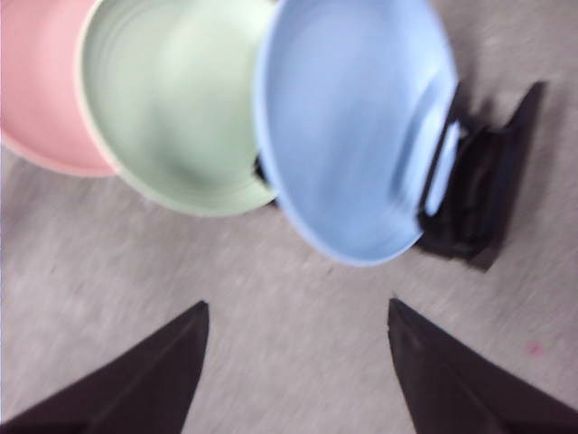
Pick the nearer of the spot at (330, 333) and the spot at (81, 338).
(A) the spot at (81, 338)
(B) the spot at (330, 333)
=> B
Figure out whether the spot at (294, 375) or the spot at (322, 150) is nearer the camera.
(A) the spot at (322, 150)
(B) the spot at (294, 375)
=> A
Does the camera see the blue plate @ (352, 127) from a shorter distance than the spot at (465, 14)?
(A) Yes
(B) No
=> A
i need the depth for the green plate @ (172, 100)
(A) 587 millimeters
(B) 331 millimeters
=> B
